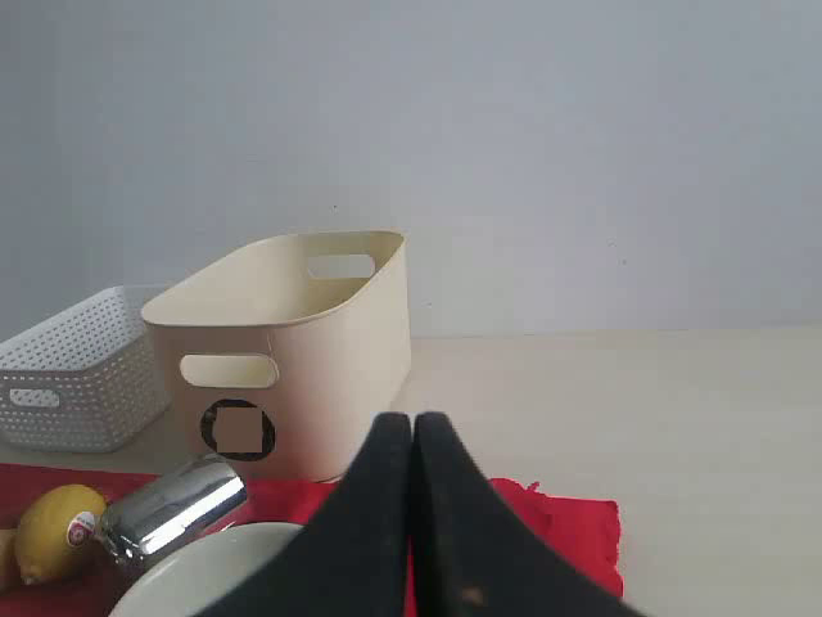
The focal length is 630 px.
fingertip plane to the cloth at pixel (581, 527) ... 21 cm
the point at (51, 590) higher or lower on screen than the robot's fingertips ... lower
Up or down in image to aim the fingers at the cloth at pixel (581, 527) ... down
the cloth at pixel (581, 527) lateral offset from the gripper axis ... right by 11 cm
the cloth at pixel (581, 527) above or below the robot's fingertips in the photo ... below
